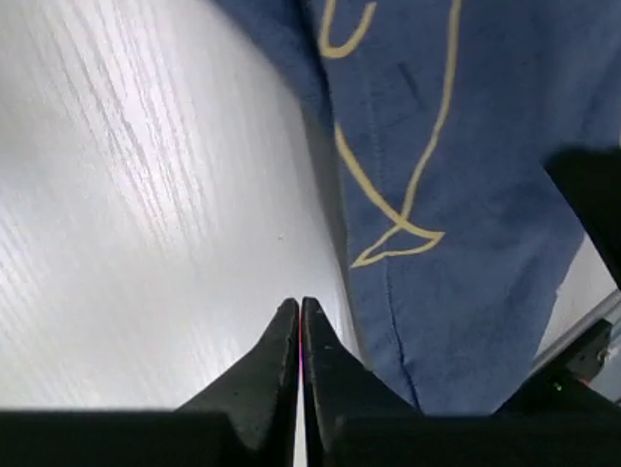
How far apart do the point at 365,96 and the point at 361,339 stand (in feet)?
0.466

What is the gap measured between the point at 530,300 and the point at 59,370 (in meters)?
0.266

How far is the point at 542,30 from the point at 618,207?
4.70 inches

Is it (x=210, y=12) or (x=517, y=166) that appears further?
(x=517, y=166)

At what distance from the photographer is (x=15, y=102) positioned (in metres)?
0.168

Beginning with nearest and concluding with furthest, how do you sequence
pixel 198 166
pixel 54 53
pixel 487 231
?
pixel 54 53 → pixel 198 166 → pixel 487 231

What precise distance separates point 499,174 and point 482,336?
10.5cm

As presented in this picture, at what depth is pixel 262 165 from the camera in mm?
233

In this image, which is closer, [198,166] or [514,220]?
[198,166]

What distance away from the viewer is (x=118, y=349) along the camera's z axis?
0.739 ft

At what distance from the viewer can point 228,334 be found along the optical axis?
0.847 feet

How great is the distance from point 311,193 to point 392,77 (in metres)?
0.060

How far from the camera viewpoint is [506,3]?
273mm

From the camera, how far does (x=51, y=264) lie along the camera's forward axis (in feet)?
0.639

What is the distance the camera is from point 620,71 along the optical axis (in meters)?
0.361

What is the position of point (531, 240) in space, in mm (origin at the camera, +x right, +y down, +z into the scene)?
(125, 4, 329)

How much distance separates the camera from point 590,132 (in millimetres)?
359

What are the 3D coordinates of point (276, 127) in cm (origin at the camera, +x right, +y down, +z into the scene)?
(-1.4, -4.2, 23.0)

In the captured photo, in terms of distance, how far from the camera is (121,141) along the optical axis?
0.632 feet

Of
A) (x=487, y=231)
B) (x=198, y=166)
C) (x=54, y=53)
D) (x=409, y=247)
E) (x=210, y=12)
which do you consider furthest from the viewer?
(x=487, y=231)

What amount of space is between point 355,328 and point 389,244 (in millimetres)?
61

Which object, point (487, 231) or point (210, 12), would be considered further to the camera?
point (487, 231)

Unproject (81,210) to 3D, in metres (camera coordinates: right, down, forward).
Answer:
(-0.078, -0.008, 0.193)
